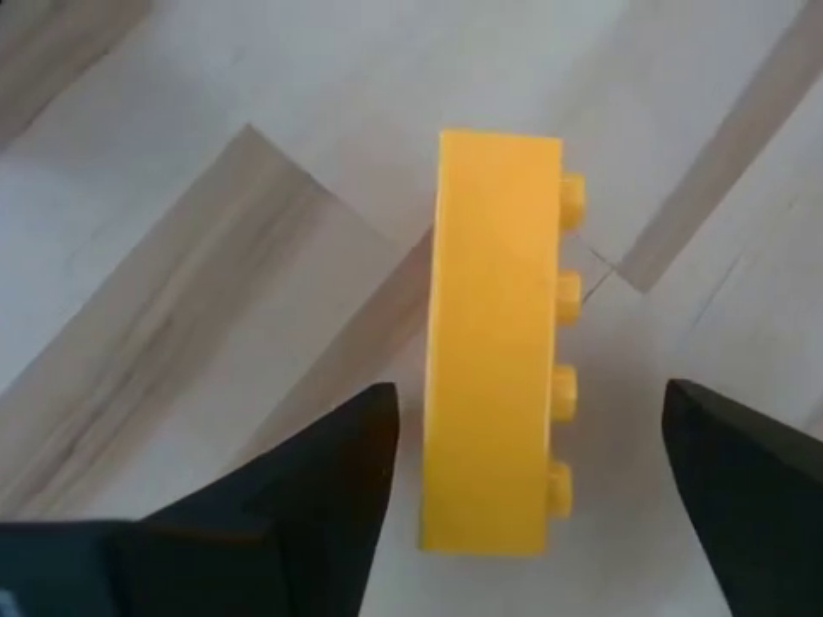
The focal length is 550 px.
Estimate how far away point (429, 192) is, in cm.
10.9
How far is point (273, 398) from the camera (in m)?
0.105
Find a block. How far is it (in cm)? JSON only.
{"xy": [498, 345], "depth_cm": 8.3}
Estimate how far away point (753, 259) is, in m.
0.111
